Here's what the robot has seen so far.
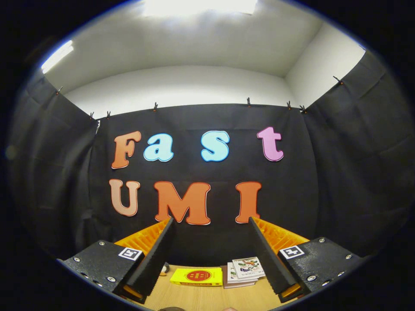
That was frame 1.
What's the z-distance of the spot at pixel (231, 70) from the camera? Approx. 191.9 cm.
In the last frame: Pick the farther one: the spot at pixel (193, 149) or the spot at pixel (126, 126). The spot at pixel (126, 126).
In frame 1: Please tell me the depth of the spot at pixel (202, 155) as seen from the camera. Approx. 98.9 cm.
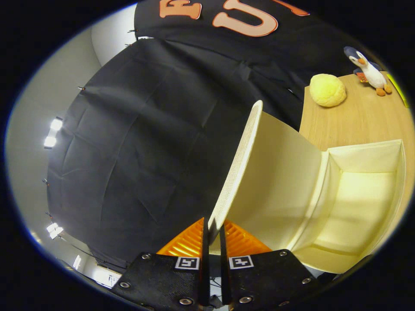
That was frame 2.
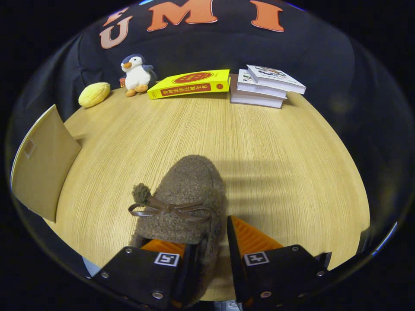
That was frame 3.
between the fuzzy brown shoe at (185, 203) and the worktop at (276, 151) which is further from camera The worktop.
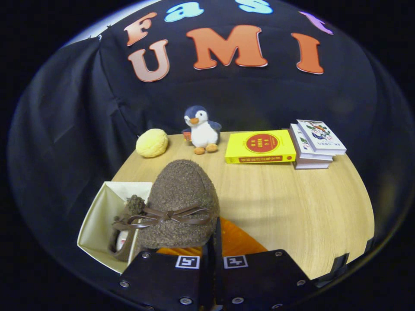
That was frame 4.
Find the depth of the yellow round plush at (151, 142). Approx. 63.6 cm.
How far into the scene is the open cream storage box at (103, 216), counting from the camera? Approx. 29.4 cm.
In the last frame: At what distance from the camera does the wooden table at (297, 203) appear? Approx. 34.9 cm.
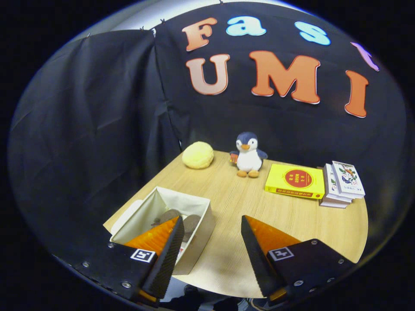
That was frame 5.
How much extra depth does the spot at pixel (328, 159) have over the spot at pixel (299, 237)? Approx. 27.5 cm.
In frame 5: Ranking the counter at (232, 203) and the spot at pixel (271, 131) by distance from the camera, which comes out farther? The spot at pixel (271, 131).
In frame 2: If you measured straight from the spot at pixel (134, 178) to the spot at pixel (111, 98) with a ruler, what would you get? Approx. 63.2 cm.
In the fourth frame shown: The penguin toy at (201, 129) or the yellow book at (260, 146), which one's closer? The yellow book.
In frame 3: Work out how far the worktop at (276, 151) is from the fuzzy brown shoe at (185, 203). Approx. 21.2 cm.
